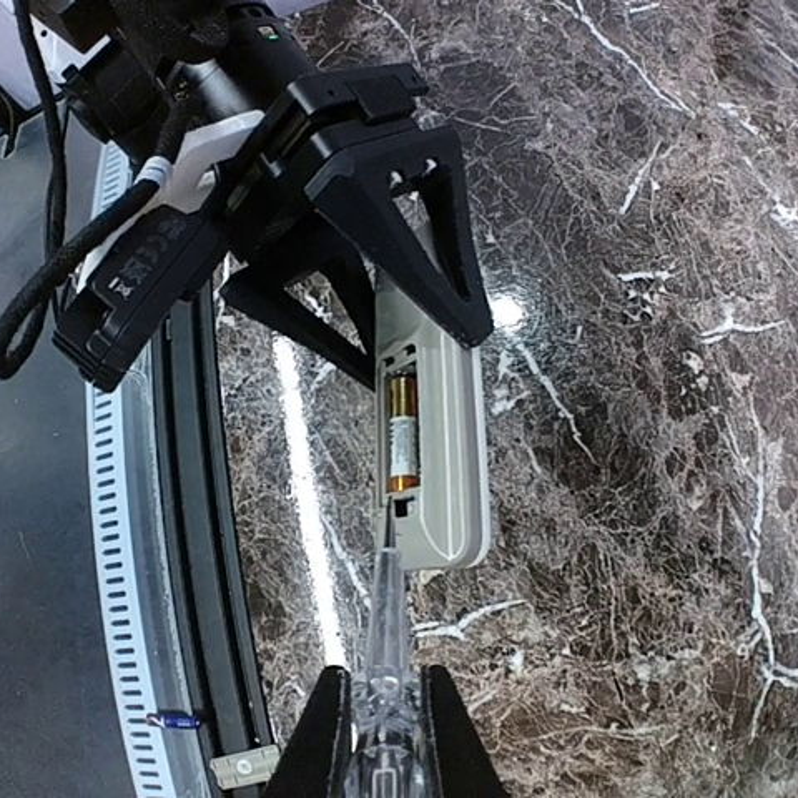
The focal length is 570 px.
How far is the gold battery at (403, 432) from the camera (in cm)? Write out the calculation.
Real size ≈ 4.3 cm
Edge pixels: (403, 374), (403, 491)
Size in pixels = 491 - 374 = 117 px
Distance = focal length * real size / size in pixels = 570 * 4.3 / 117 = 20.9 cm
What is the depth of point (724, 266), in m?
0.355
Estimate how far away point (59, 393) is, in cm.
44.4
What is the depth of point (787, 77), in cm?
38.3
